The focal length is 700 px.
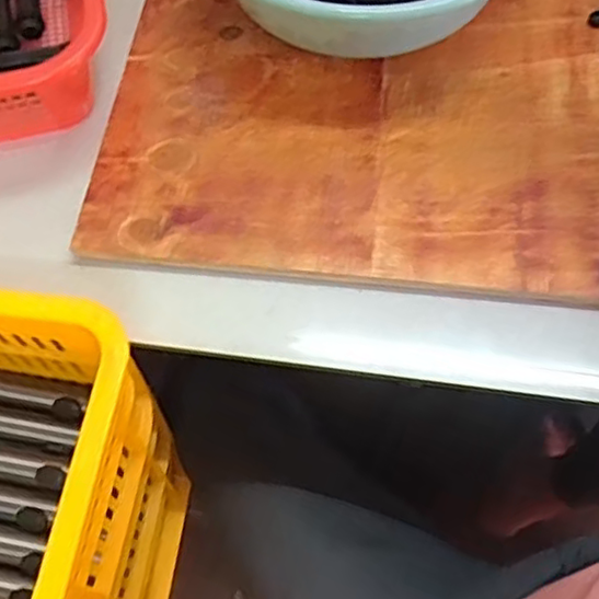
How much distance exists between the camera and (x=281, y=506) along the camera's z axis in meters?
0.611

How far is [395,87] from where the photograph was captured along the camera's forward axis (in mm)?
558

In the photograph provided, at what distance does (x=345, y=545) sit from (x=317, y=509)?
0.121ft

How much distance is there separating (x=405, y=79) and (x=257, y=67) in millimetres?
124

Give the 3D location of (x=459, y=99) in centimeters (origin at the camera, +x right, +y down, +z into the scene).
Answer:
(12.8, -16.4, 55.3)

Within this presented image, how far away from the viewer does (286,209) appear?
1.708ft

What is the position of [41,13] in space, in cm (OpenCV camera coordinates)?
(-23.8, -26.3, 60.6)

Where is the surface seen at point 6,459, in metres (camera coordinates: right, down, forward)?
(-0.222, 0.118, 0.533)

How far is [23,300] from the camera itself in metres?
0.455

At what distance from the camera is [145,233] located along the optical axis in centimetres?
51.3

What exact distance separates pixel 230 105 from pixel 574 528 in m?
0.746

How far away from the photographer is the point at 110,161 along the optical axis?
0.537m

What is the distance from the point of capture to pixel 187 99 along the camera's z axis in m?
0.558

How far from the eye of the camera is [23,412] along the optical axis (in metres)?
0.549

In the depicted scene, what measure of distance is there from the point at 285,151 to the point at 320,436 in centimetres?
58.2

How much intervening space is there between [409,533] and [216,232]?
1.004 ft

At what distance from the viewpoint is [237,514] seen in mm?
621

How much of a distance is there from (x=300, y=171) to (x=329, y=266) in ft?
0.277
